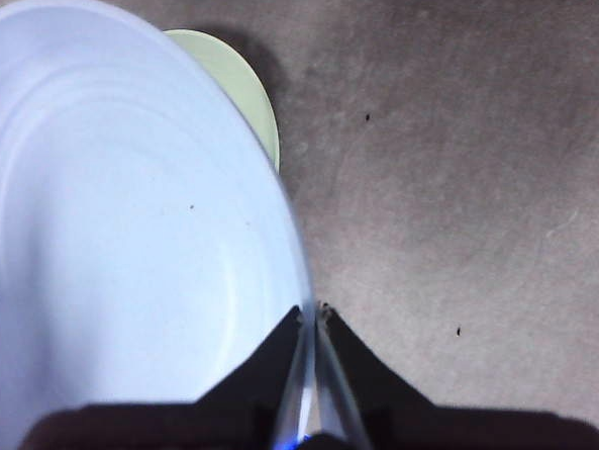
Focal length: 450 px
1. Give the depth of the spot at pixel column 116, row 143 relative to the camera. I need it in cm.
17.6
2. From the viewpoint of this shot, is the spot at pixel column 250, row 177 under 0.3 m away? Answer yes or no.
yes
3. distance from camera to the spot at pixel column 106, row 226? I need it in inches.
7.4
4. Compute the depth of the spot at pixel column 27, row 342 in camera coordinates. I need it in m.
0.209
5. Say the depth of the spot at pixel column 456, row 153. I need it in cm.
30.9
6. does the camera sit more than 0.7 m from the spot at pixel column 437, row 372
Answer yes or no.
no
